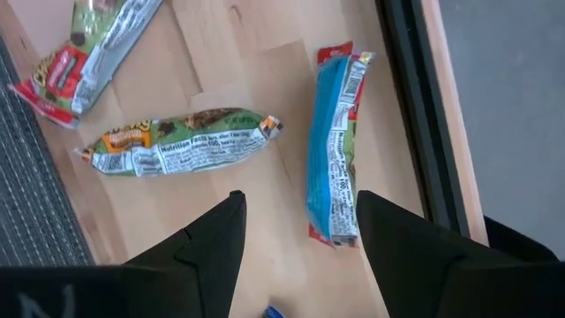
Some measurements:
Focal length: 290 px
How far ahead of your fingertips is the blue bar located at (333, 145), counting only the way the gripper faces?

~7.4 centimeters

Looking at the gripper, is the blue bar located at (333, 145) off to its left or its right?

right

